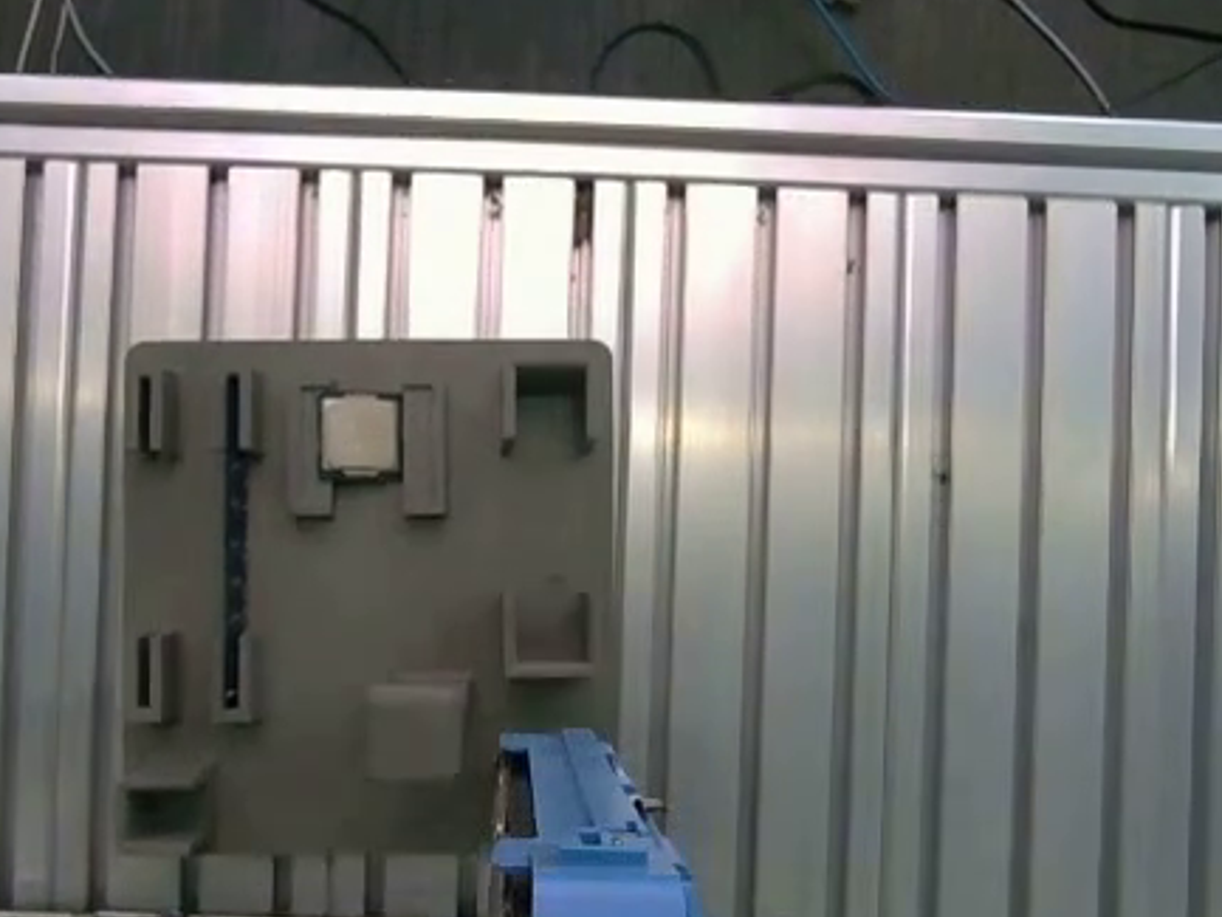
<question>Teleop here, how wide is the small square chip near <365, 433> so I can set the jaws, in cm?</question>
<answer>3.3 cm.</answer>
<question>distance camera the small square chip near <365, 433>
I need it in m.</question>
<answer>0.469 m.</answer>
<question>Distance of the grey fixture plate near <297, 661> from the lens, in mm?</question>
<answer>474 mm.</answer>
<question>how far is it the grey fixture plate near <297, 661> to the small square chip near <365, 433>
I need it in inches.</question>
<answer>4.0 in.</answer>
